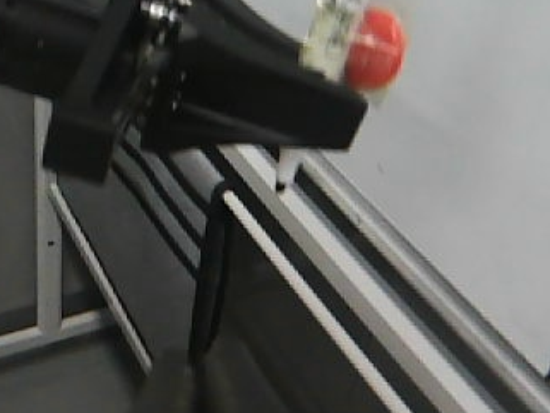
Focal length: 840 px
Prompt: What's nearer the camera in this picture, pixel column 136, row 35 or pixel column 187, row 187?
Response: It's pixel column 136, row 35.

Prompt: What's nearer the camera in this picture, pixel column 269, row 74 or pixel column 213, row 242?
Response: It's pixel column 269, row 74.

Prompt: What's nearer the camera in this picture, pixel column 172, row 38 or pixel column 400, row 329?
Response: It's pixel column 172, row 38.

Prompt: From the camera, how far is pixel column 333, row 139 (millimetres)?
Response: Approximately 291 millimeters.

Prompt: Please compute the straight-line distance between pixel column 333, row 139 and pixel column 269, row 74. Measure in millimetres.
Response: Estimated: 33 millimeters.

